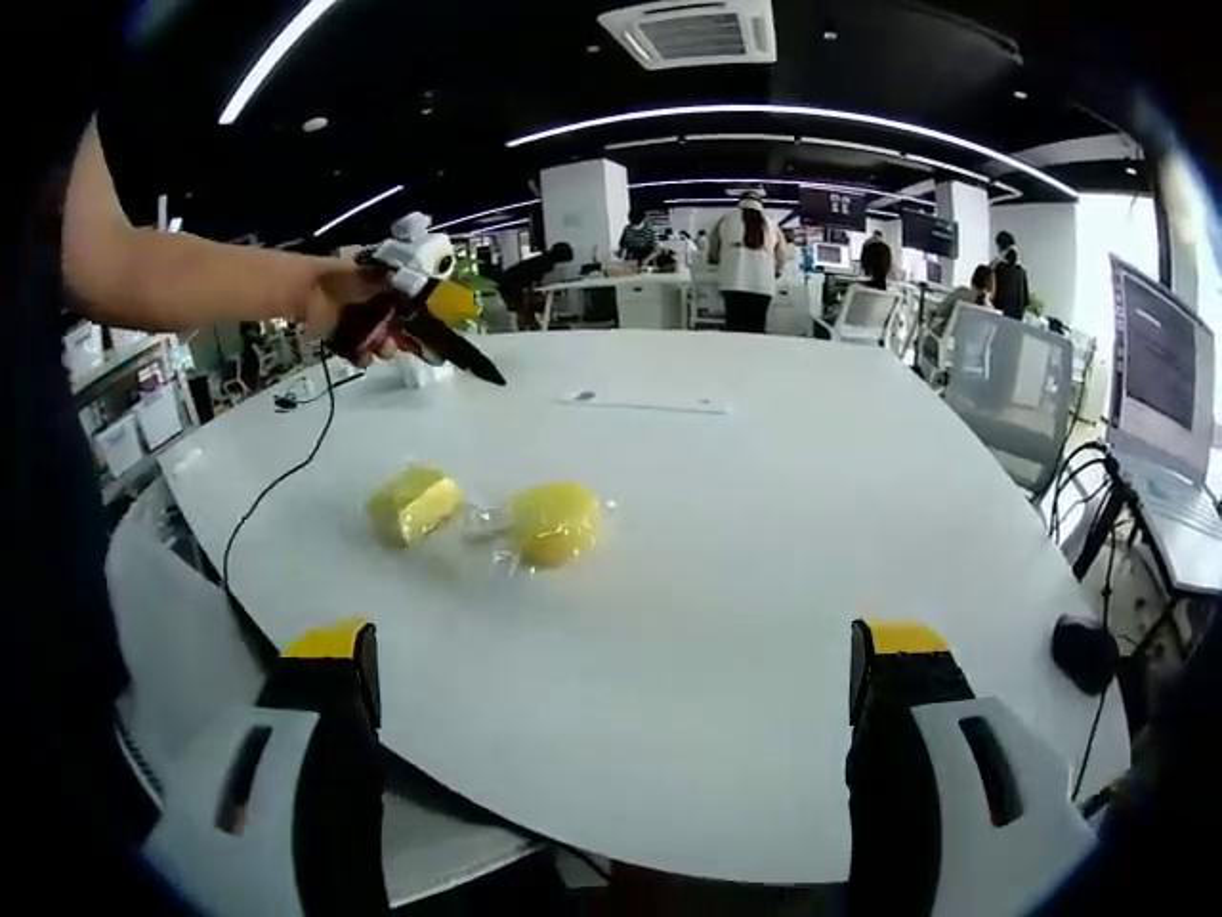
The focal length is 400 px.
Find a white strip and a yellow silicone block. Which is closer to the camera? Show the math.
White strip: at (680, 109), depth ≈ 284.5 cm
Yellow silicone block: at (554, 516), depth ≈ 33.6 cm
Compare the depths: 33.6 < 284.5
Answer: yellow silicone block
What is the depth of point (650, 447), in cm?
51.1
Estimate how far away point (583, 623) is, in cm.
27.7
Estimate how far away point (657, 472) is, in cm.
45.5
